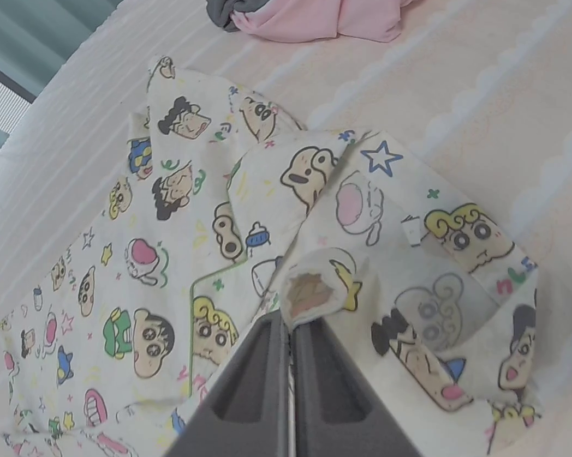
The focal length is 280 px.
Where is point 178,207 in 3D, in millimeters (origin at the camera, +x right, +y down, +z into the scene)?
(-99, -17, 248)

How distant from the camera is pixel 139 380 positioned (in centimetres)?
20.0

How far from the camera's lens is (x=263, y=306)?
0.193 metres

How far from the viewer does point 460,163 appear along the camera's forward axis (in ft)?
0.523

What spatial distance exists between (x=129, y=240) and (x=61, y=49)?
1526 millimetres

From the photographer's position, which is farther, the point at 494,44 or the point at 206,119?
the point at 206,119

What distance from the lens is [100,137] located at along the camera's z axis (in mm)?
381

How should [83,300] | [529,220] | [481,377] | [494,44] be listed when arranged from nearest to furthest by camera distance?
[481,377]
[529,220]
[494,44]
[83,300]

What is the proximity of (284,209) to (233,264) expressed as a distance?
55 mm

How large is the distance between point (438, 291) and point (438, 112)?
0.397 feet

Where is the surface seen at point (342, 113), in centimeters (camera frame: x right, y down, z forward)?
(4.5, -8.9, 20.6)

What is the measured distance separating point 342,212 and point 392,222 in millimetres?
34

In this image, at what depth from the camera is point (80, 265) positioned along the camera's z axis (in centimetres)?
29.8

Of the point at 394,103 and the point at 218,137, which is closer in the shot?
the point at 394,103

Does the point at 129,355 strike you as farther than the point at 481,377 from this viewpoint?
Yes

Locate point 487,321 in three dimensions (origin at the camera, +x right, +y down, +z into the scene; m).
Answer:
(0.100, 0.051, 0.125)

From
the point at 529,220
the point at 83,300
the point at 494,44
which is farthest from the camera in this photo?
the point at 83,300

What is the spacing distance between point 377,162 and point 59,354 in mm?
394

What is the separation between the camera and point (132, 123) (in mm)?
290

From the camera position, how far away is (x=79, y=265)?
300 mm

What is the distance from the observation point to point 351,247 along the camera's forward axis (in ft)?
0.589

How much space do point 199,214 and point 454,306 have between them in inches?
7.51

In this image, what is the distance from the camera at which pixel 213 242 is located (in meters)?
0.212
